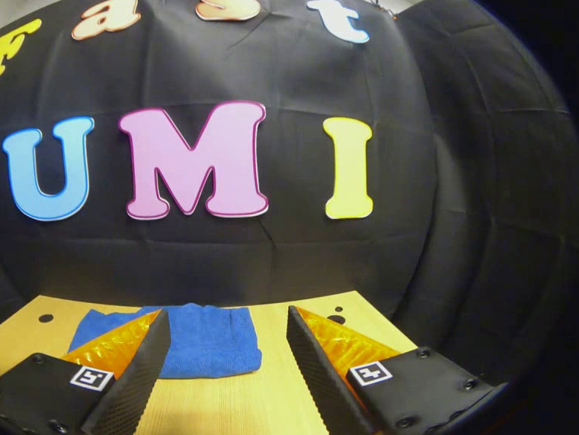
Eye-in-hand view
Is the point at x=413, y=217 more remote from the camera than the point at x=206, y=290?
Yep.

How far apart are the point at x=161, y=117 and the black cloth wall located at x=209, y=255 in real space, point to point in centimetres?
41.8

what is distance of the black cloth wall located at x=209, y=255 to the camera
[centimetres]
60.2

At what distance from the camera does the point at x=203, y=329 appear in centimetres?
52.7

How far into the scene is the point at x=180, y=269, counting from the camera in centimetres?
59.2

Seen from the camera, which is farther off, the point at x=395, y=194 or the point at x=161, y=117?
point at x=395, y=194

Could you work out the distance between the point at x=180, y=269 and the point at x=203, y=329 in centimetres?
19.5

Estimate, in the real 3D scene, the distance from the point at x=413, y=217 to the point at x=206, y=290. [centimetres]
71.9

